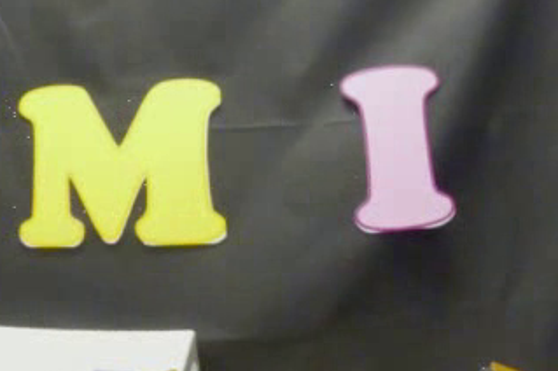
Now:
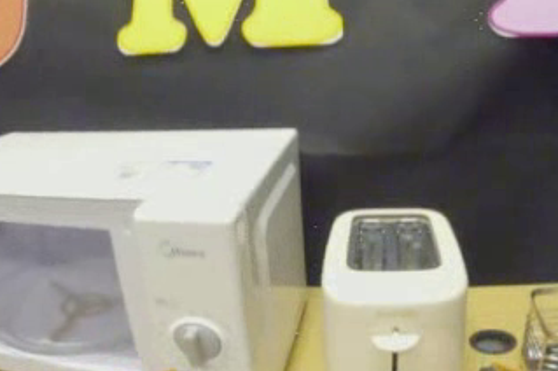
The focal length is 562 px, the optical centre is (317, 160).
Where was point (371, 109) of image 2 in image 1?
[253, 301]
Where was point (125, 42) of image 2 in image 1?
[26, 235]
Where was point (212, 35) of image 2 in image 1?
[108, 233]
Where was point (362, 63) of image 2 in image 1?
[244, 261]
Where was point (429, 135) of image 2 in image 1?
[306, 320]
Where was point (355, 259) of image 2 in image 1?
out of view
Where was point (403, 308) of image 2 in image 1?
out of view
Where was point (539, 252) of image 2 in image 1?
out of view
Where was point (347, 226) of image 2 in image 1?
out of view
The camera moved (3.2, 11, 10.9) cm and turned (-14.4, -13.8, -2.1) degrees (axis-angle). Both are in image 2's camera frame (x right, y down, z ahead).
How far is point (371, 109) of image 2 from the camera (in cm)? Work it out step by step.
Match in image 1: (253, 301)
Lens distortion: too large to triangulate
Depth ≈ 84.4 cm
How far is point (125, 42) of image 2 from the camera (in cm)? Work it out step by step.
Match in image 1: (26, 235)
Lens distortion: too large to triangulate
Depth ≈ 85.7 cm
